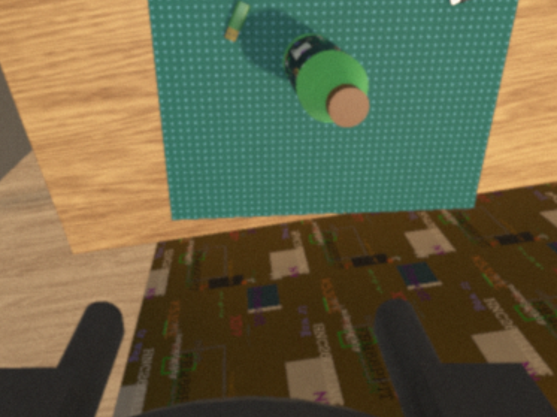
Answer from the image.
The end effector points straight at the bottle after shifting 6 cm right and 1 cm up.
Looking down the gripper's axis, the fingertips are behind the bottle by 26 cm.
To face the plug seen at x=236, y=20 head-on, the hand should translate 1 cm left and 4 cm up.
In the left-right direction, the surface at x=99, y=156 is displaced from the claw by 17 cm left.
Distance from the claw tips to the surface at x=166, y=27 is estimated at 41 cm.
